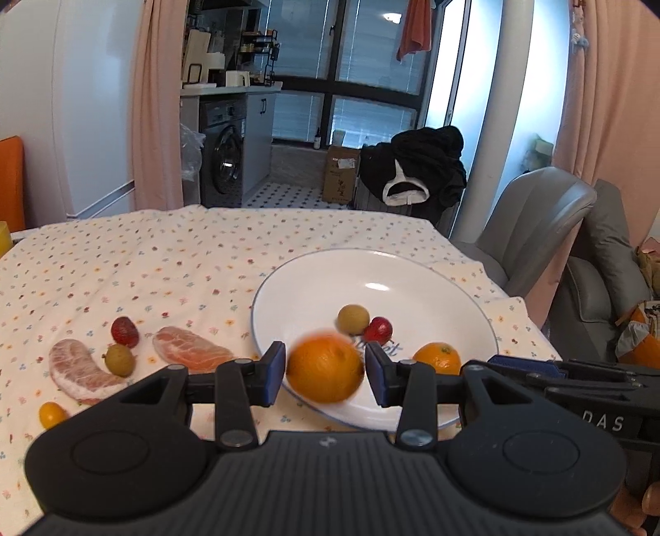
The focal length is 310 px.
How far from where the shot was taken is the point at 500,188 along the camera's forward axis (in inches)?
43.36

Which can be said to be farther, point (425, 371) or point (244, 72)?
point (244, 72)

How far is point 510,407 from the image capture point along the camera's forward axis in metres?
0.063

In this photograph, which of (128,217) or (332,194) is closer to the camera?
(128,217)

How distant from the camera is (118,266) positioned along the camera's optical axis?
0.987 feet

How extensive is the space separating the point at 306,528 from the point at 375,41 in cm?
289.7

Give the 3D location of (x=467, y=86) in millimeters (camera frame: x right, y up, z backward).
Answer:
(768, 1040, -1322)

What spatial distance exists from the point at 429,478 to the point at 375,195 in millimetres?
1165

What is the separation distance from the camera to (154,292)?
0.921ft

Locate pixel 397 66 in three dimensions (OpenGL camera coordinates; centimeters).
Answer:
(60.3, 180.3, -214.5)

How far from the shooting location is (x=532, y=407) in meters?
0.061

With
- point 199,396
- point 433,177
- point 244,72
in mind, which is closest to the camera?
point 199,396

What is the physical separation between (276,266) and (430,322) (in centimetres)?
18.0

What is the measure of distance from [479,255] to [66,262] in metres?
1.263

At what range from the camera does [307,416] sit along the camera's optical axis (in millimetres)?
199

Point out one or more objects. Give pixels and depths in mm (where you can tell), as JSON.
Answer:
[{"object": "plate", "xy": [377, 286], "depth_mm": 315}, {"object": "windows", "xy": [371, 62]}, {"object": "orange", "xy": [325, 368], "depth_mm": 131}]

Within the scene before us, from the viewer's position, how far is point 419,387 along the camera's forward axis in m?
0.083

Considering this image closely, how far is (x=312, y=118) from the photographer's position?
2.522 metres
